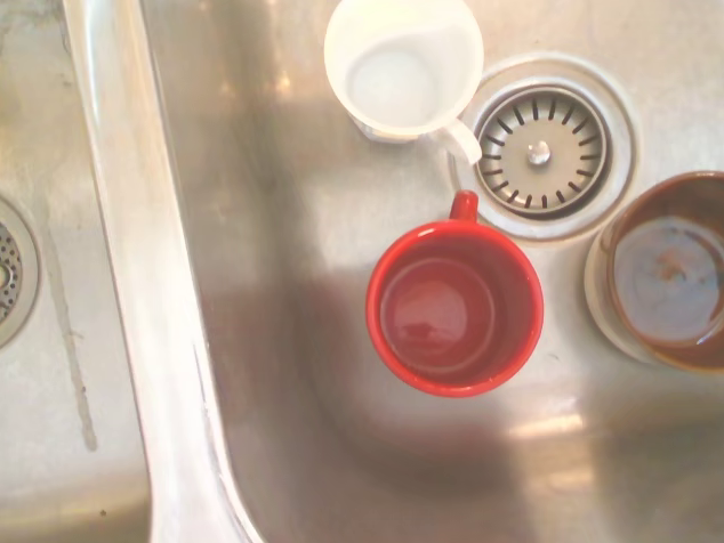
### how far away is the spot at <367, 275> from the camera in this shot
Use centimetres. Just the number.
45

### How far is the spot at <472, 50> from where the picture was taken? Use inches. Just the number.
15

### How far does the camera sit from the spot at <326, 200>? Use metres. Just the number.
0.45

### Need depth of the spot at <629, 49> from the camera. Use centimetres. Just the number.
45

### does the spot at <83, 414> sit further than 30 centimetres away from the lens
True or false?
True.

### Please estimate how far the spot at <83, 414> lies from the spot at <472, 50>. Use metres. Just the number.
0.34

